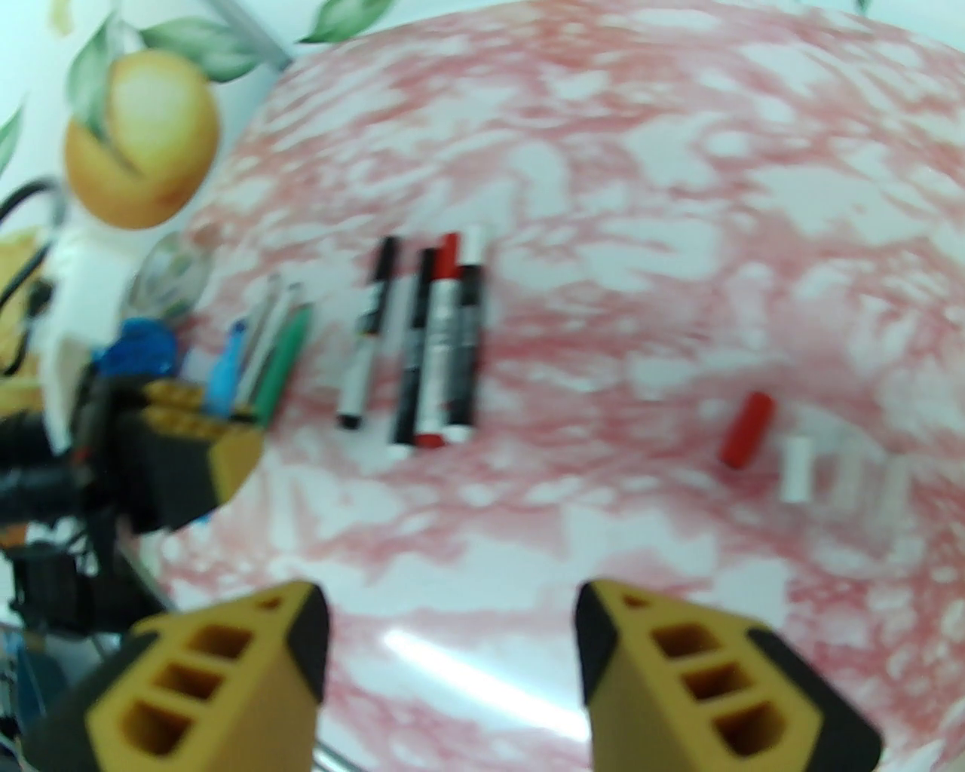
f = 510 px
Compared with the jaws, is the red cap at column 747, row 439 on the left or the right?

Hmm, right.

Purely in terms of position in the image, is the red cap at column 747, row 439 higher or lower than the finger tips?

In the image, the red cap at column 747, row 439 appears higher than the finger tips.

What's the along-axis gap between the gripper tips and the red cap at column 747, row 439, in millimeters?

Close to 110 millimeters.

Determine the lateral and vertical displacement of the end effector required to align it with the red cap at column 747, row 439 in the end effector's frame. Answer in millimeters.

It's 138 millimeters to the right and 42 millimeters down in the gripper's frame.

